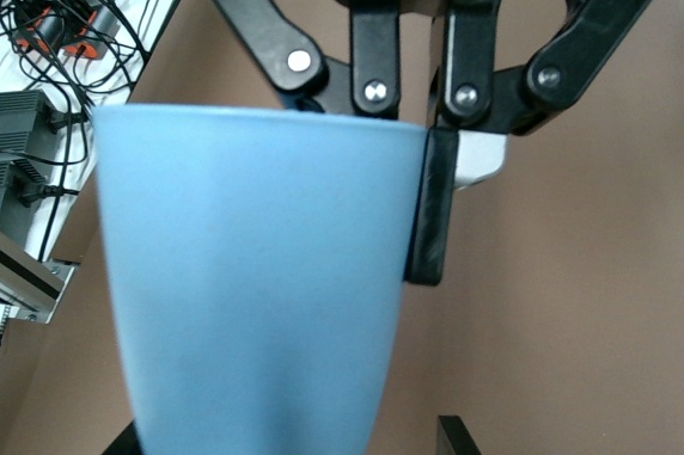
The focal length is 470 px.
Operator: Can you tell me the distance from the gripper's fingers to the cup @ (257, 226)? I need it in cm. Number only.
Robot: 9.7
